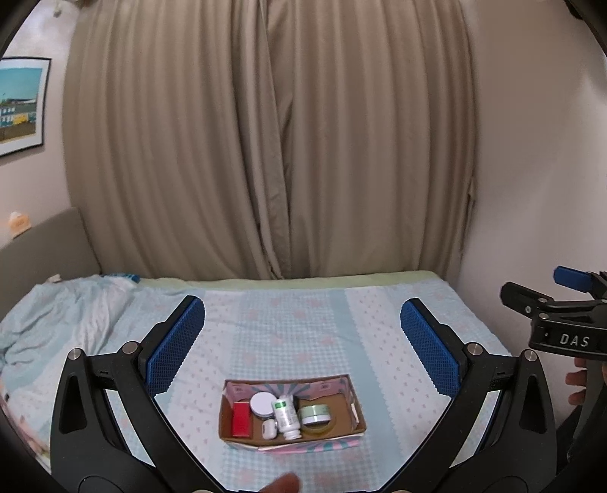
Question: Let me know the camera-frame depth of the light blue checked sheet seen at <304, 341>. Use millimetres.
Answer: about 718 millimetres

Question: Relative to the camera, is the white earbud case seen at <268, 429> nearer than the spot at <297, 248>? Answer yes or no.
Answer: yes

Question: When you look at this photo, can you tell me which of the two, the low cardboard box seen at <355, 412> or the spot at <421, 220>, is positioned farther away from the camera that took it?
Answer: the spot at <421, 220>

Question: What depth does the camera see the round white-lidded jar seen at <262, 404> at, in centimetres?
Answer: about 47.5 centimetres

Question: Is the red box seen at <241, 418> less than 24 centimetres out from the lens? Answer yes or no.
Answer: no

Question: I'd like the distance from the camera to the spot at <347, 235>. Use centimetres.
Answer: about 98.5 centimetres

